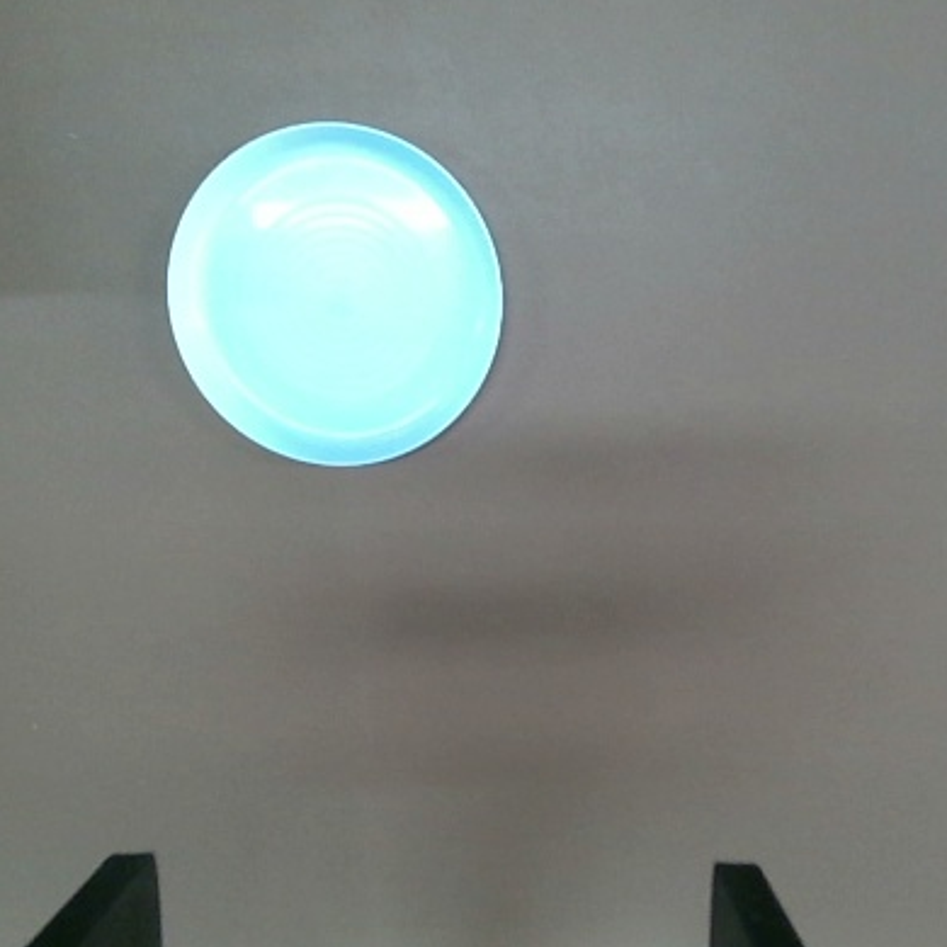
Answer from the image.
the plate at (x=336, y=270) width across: 18.6 centimetres
